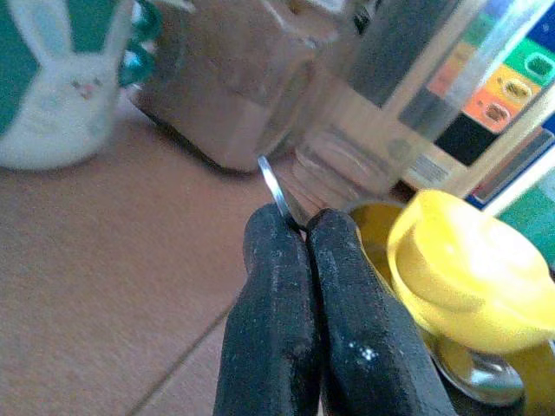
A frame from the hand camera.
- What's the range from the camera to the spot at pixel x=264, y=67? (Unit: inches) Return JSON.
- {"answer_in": 7.5}
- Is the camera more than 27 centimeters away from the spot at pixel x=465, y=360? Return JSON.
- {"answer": false}
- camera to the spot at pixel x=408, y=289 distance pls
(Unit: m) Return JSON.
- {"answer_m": 0.185}
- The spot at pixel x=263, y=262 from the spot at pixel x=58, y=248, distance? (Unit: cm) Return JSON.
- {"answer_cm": 12.7}
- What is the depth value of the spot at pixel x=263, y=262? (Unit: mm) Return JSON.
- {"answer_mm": 71}
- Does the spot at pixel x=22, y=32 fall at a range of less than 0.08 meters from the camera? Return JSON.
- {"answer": false}
